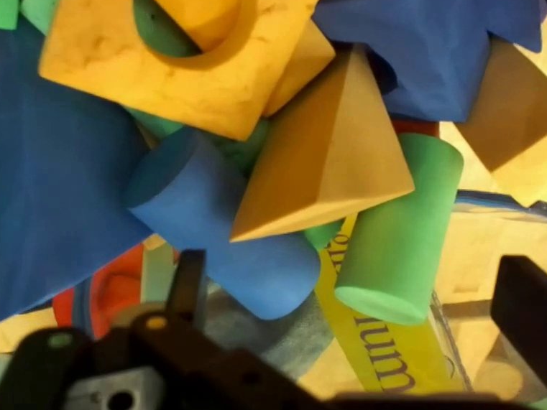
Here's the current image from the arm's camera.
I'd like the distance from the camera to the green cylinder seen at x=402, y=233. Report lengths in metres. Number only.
0.213
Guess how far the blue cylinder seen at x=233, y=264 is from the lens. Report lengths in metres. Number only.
0.193
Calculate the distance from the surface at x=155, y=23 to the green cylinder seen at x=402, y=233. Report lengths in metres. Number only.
0.123
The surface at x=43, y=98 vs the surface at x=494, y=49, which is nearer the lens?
surface at x=43, y=98
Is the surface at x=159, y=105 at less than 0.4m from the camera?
Yes
